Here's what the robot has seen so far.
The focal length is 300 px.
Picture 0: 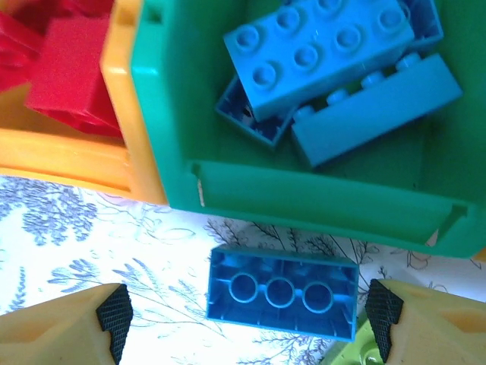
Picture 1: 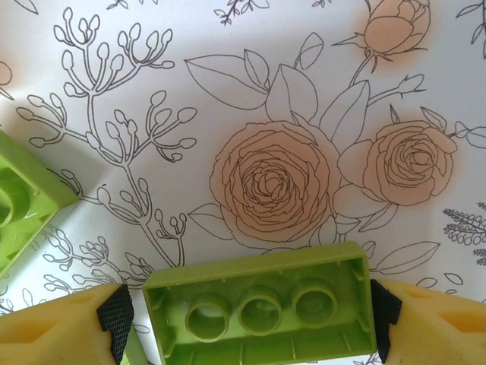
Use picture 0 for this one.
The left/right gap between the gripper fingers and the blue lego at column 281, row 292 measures 1.4 cm right.
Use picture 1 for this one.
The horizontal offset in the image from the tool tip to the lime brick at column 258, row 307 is 0.3 cm right.
